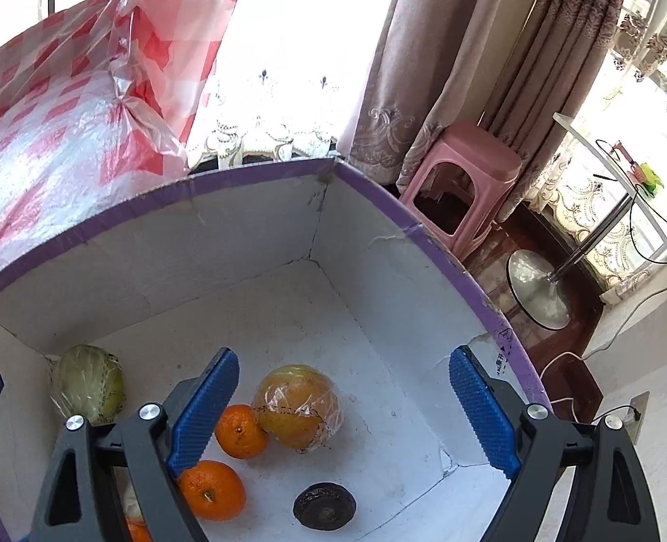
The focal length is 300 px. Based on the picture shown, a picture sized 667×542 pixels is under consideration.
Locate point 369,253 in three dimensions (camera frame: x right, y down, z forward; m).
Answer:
(0.026, -0.013, 0.214)

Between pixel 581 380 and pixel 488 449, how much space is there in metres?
1.270

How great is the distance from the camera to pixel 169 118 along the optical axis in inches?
11.44

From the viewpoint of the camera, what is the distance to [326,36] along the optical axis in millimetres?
697

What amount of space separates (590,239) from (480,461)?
1.142 m

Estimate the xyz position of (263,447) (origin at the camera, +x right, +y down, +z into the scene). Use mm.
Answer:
(-47, 115, 165)

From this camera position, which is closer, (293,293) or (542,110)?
(293,293)

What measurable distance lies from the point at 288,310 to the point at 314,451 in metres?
0.119

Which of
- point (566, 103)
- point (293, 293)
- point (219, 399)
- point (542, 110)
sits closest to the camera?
point (219, 399)

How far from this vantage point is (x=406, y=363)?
8.55 inches

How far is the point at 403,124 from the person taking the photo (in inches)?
33.95

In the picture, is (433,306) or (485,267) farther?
(485,267)

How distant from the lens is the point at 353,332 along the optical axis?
0.248 meters

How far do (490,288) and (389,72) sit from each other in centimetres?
92.5

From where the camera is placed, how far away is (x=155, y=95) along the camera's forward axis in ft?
0.773

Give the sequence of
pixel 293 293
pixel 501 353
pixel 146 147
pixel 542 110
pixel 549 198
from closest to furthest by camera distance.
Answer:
pixel 501 353 → pixel 146 147 → pixel 293 293 → pixel 542 110 → pixel 549 198

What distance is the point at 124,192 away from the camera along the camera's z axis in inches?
5.85

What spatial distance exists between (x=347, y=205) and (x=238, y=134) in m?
0.880

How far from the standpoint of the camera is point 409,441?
200mm

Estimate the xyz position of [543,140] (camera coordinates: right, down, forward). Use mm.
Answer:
(854, -539, 898)

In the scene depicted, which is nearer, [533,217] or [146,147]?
[146,147]

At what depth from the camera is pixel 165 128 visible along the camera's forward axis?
0.718 ft

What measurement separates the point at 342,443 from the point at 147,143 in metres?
0.269
